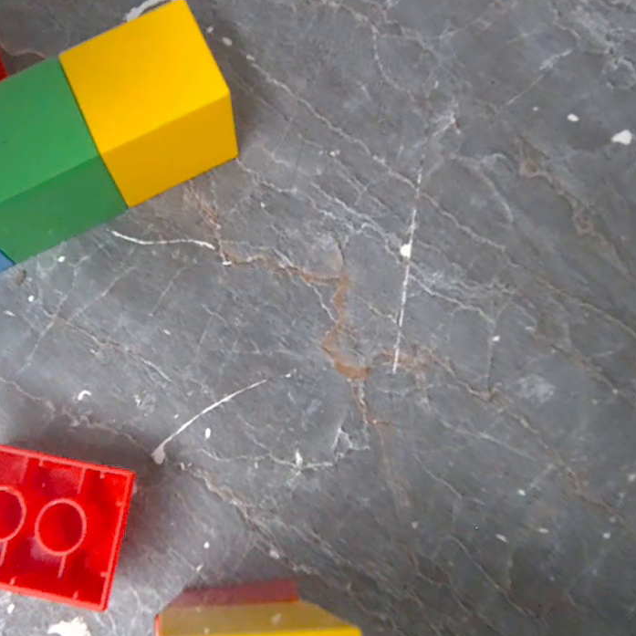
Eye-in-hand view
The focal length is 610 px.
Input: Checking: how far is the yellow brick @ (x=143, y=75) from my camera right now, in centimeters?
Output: About 16.6 centimeters.
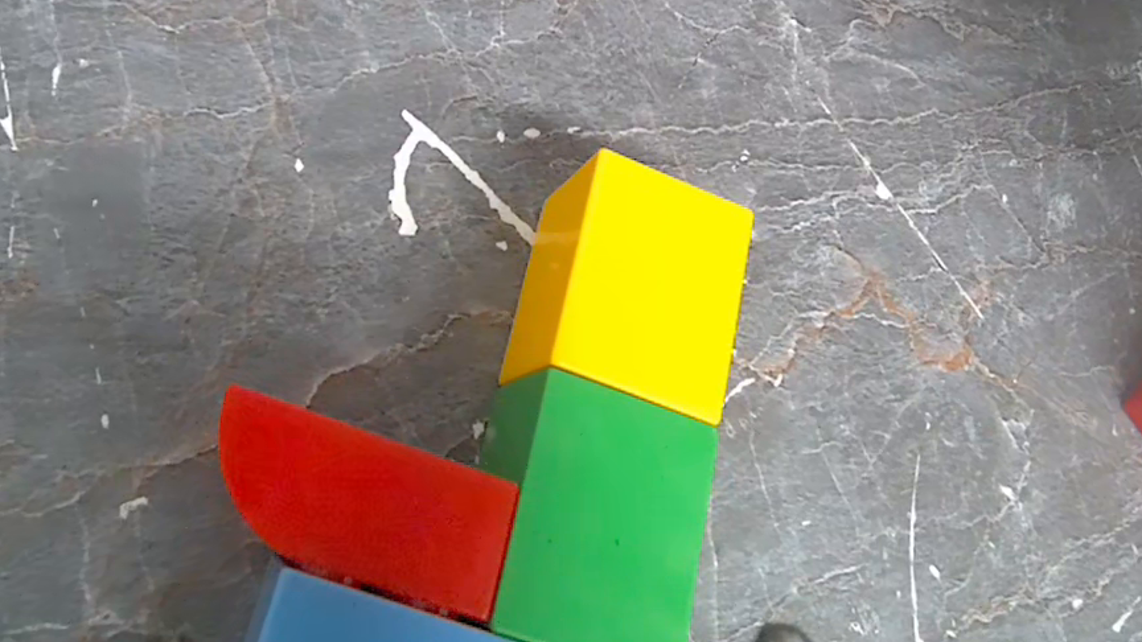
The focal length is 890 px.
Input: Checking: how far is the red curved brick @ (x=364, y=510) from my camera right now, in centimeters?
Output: About 13.2 centimeters.
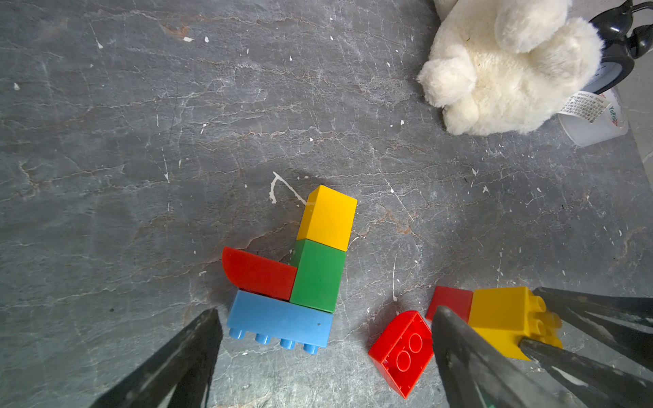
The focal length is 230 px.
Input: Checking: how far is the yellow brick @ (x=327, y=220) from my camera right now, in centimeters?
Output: About 16.4 centimeters.
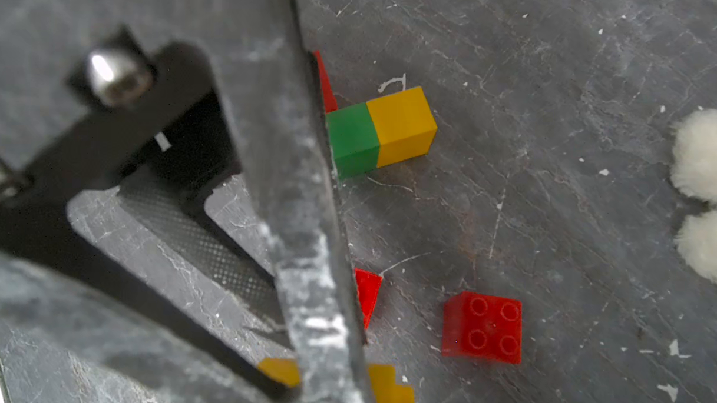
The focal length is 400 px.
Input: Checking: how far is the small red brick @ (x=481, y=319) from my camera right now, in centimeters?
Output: About 21.1 centimeters.
